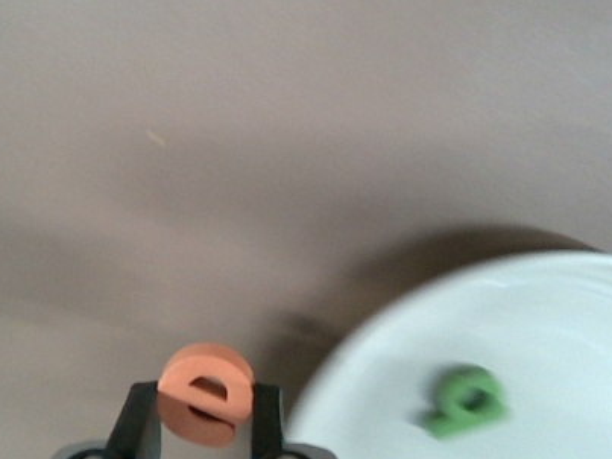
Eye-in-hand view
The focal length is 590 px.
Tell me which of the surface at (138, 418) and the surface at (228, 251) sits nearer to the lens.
The surface at (138, 418)
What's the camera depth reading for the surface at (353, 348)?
8.4 inches
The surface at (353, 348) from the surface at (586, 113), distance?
4.7 inches
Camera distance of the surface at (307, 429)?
8.9 inches
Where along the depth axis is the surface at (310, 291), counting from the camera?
9.0 inches
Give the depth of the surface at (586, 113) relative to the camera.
8.7 inches
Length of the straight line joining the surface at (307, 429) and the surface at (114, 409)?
3.1 inches
